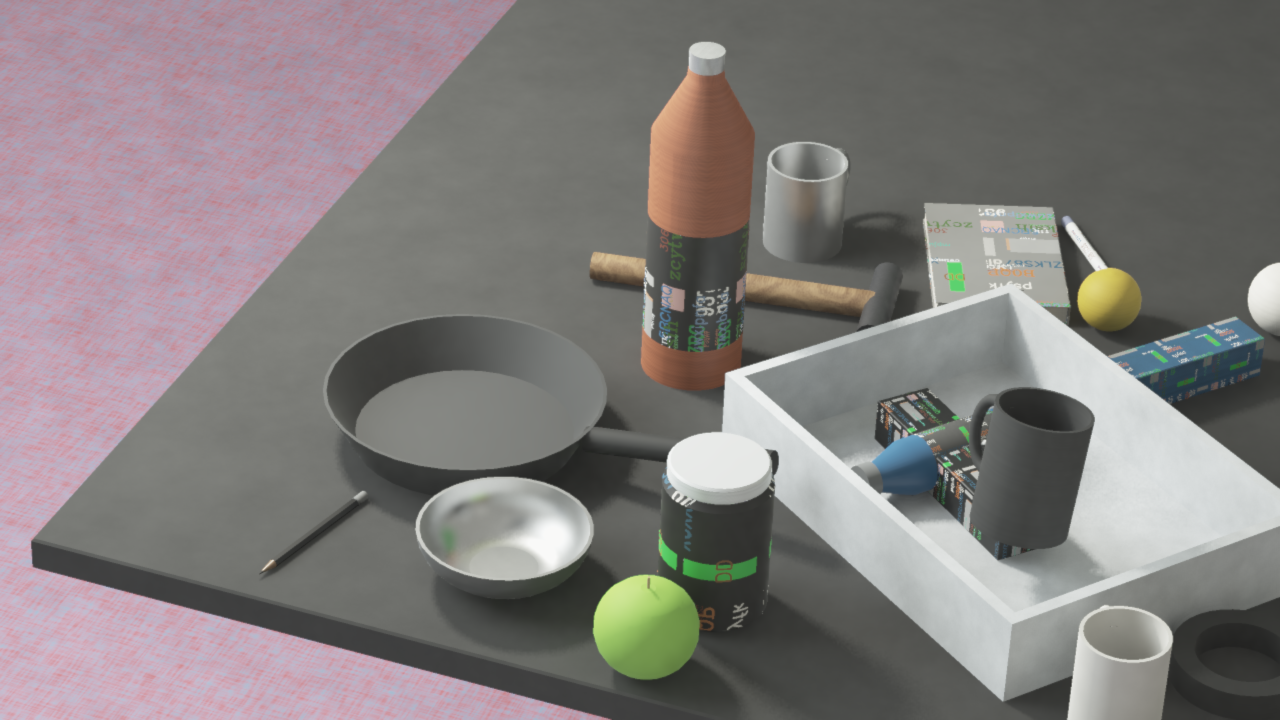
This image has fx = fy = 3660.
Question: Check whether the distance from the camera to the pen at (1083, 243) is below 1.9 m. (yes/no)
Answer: no

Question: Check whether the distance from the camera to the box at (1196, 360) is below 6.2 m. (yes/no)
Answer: yes

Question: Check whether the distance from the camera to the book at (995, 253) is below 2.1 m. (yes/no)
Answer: no

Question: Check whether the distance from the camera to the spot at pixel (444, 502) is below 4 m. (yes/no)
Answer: yes

